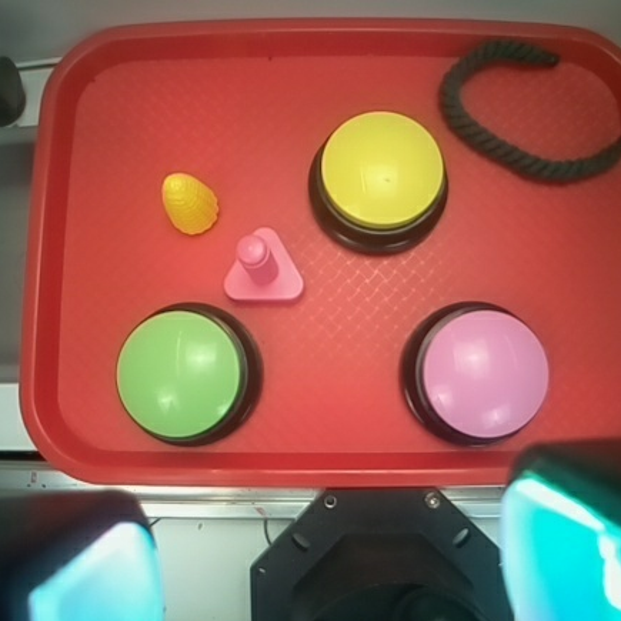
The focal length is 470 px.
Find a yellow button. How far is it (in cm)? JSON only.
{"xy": [383, 172], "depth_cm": 26.6}
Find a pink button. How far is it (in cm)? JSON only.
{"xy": [484, 360], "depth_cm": 26.0}
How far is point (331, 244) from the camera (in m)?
0.298
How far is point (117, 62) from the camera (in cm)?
30.9
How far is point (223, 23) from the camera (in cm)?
30.0
